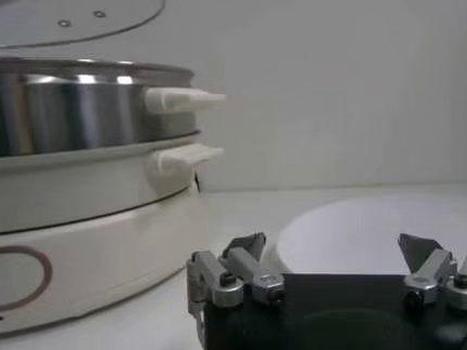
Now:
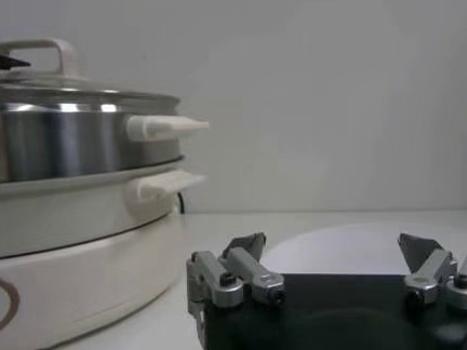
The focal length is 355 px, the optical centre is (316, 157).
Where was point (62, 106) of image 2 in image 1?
[80, 77]
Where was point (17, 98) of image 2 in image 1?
[37, 70]
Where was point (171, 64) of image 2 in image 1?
[181, 41]
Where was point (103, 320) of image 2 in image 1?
[131, 289]
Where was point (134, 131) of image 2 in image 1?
[153, 103]
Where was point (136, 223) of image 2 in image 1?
[158, 195]
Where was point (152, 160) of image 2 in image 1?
[171, 133]
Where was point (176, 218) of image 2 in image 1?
[195, 193]
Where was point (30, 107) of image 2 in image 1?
[50, 78]
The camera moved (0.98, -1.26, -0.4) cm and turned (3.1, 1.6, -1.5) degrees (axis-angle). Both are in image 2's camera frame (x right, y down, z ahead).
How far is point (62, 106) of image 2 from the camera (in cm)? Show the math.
Match in image 1: (80, 77)
Lens distortion: small
Without the rotation = (80, 77) rotated by (-3.1, -1.6, 1.5) degrees = (70, 89)
Disparity in y = 89 - 106 = -17 px
Pixels from centre = 89 - 157 = -68 px
Depth = (focal length · move down - pixels from centre · move ahead) / disparity = (355 · (-1.26) - (-68) · (-0.4)) / (-17) = (-447.3 - 27.2) / (-17) = -474.5 / (-17) = 27.9 cm
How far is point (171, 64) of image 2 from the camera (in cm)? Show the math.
Match in image 1: (181, 41)
Lens distortion: small
Without the rotation = (181, 41) rotated by (-3.1, -1.6, 1.5) degrees = (175, 57)
Disparity in y = 57 - 64 = -7 px, too small to triangulate
Depth ≈ 72.0 cm
